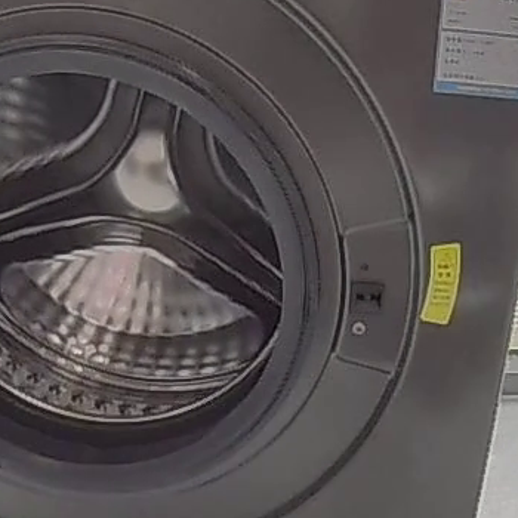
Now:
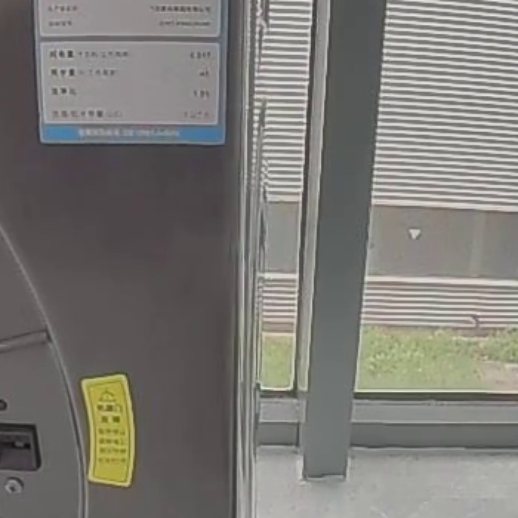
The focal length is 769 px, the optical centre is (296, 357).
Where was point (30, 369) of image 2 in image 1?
[391, 242]
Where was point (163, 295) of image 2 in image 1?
[491, 192]
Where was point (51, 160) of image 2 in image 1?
[435, 102]
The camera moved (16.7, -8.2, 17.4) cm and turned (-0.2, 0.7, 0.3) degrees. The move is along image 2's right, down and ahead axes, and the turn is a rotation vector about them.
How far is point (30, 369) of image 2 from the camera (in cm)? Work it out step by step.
Same point in image 1: (391, 242)
Lens distortion: too large to triangulate
Estimated depth ≈ 31.7 cm
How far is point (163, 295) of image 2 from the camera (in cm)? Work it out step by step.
Same point in image 1: (491, 192)
Lens distortion: too large to triangulate
Estimated depth ≈ 29.7 cm
